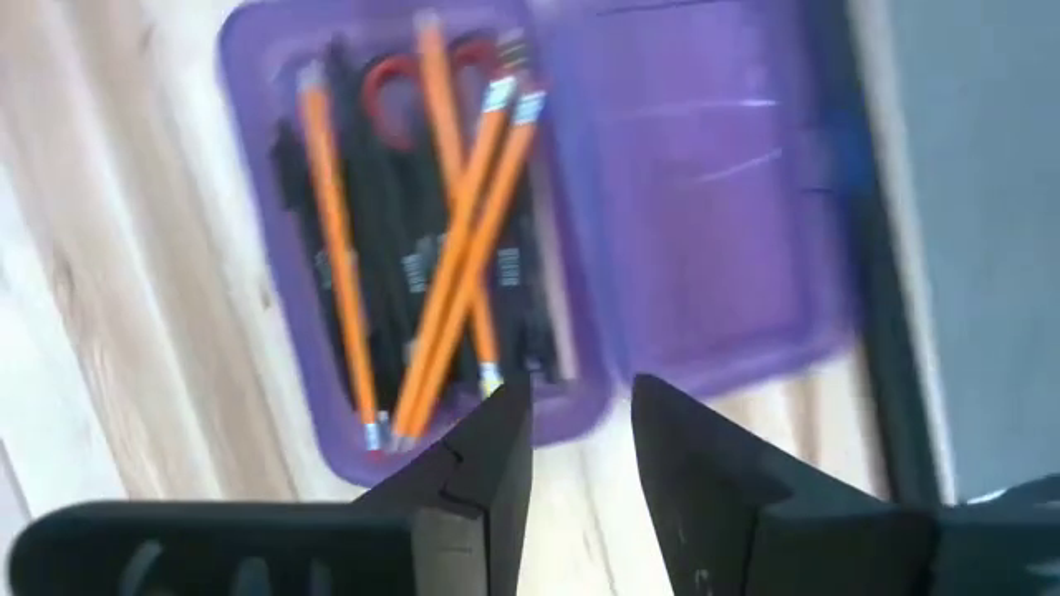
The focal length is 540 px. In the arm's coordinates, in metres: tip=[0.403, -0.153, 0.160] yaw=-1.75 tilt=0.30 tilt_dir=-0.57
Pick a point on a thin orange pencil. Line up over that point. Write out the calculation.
Thin orange pencil: pixel (315, 101)
Going straight down, the gripper lands at: (518, 312)
Gap right in the picture ≈ -0.096 m
Gap up in the picture ≈ 0.099 m
Picture right, in the arm's axes = (cos(yaw), sin(yaw)) = (cos(-1.75), sin(-1.75)) = (-0.178, -0.984)
Picture up, in the arm's axes = (-sin(yaw), cos(yaw)) = (0.984, -0.178)
Move = gap right · picture right + gap up · picture up = -0.096 · (-0.178, -0.984) + 0.099 · (0.984, -0.178) = (0.115, 0.077) m
Goal = tip + move = (0.403, -0.153) + (0.115, 0.077) = (0.518, -0.076) m
Length of the move = √(0.115² + 0.077²) = 0.138 m
Lined up before the move (within 0.02 m)? 0.138 ≥ 0.02, so no
